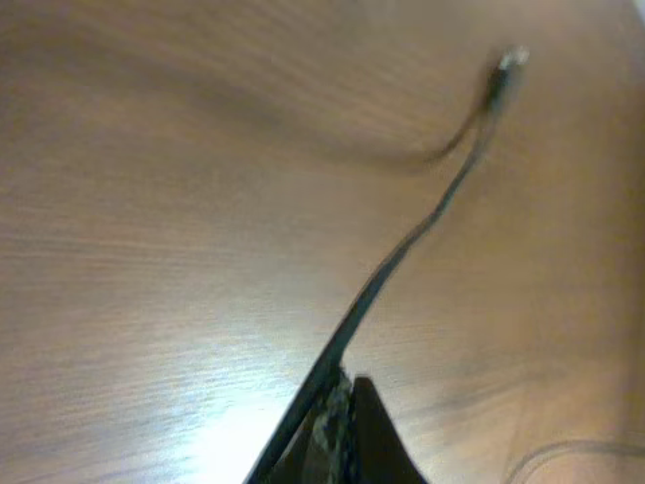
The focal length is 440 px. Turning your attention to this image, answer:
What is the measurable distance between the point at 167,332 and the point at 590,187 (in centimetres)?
39.2

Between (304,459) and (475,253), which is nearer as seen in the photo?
(304,459)

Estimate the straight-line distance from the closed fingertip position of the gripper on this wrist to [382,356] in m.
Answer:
0.132

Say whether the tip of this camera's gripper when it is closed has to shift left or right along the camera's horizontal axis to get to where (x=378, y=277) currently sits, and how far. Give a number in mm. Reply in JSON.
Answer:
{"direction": "right", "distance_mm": 21}

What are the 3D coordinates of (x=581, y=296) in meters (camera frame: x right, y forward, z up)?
(0.248, 0.398, -0.052)

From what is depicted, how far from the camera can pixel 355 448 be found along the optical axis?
63 mm

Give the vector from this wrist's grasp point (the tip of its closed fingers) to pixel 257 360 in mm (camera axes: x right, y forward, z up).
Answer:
(-32, 80, -13)

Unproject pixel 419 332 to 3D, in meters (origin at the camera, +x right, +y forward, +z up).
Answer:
(0.055, 0.240, -0.051)

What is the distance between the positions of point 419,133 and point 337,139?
5.7 centimetres

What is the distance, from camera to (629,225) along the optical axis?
18.89 inches

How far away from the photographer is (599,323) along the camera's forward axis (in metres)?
0.445

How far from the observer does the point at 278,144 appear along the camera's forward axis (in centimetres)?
17.2

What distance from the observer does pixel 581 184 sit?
0.372 m

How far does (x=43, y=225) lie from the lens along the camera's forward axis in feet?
0.416

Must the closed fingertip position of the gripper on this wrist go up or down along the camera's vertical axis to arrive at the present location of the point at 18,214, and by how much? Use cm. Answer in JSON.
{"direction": "up", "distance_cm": 4.1}

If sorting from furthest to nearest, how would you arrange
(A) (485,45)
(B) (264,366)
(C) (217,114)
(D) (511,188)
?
(D) (511,188) → (A) (485,45) → (B) (264,366) → (C) (217,114)

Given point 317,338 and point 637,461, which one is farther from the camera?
point 637,461

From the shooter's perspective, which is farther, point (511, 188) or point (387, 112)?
point (511, 188)

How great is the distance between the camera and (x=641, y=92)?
0.464 meters

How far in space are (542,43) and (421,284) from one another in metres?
0.206

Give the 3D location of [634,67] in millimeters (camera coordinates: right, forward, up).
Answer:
(338, 442, 189)

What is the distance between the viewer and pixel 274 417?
0.183 meters

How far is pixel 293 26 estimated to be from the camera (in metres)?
0.171

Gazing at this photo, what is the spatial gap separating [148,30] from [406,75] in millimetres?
122

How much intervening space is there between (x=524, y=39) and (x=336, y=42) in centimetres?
17.3

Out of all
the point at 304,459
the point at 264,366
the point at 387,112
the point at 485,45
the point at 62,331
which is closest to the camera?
the point at 304,459

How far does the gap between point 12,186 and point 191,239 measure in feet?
0.167
